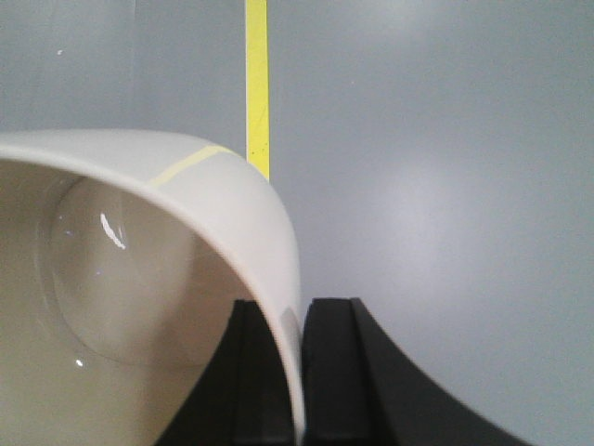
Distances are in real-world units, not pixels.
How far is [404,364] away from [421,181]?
3.702 ft

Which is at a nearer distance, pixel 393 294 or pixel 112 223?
pixel 112 223

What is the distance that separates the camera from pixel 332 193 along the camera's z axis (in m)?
1.190

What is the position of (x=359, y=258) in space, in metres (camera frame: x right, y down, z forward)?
(0.159, 0.129, 1.157)

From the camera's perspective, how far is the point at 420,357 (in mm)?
1059

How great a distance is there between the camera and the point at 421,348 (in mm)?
1109

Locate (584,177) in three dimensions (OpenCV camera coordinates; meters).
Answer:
(0.718, -0.075, 1.156)

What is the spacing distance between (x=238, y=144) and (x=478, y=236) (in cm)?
64.8

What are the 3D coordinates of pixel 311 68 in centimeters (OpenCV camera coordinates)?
(4.0, -37.2, 122.6)

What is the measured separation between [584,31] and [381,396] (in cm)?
144.3

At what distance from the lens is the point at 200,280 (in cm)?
16.9

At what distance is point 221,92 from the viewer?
4.000 ft

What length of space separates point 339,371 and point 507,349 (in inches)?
45.76

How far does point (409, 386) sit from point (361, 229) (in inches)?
43.39

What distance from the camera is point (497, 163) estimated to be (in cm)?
116.6

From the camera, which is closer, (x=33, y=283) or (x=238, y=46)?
(x=33, y=283)

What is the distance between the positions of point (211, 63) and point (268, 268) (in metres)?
1.227

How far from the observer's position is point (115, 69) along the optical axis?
1243 mm

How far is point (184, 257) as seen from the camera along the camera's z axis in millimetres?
170

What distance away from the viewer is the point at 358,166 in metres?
1.198

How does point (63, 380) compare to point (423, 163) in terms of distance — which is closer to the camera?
point (63, 380)
